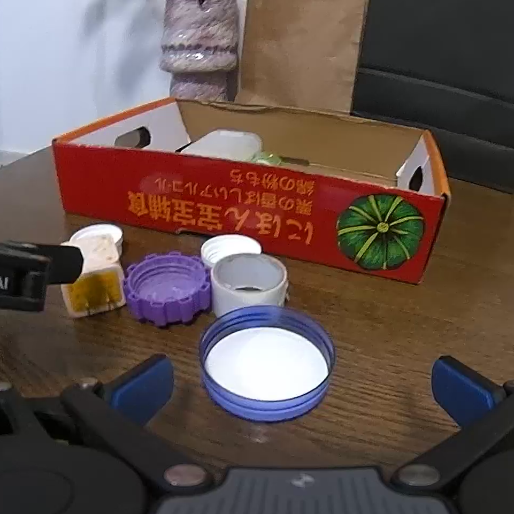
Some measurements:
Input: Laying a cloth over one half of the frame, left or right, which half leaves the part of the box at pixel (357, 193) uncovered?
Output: Left.
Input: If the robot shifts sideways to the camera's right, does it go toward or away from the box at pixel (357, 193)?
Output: Toward.
